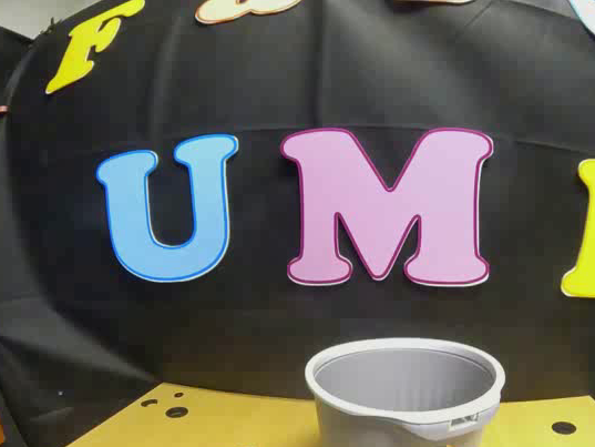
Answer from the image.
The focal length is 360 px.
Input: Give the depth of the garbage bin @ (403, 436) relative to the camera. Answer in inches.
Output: 9.1 in
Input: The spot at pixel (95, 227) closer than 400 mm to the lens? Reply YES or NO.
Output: NO
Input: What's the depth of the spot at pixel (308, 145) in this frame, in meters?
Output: 0.611 m
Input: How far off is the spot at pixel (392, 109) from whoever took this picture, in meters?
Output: 0.569 m
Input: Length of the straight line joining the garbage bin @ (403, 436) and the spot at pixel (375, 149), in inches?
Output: 19.3 in
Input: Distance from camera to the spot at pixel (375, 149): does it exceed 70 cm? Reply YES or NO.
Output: NO
